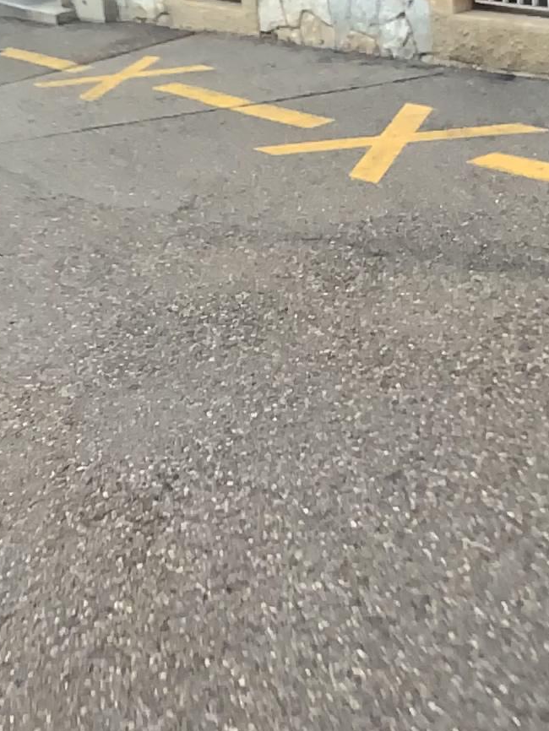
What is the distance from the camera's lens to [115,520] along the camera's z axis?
2969 mm

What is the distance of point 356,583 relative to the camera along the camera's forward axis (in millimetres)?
2578

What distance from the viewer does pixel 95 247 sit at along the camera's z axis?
5020mm

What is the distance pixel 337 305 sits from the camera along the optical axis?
409 cm

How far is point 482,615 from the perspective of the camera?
2411mm

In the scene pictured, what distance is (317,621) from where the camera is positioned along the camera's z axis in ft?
8.10

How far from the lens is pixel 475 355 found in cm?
355

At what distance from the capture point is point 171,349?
155 inches

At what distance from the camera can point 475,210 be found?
4.72 meters
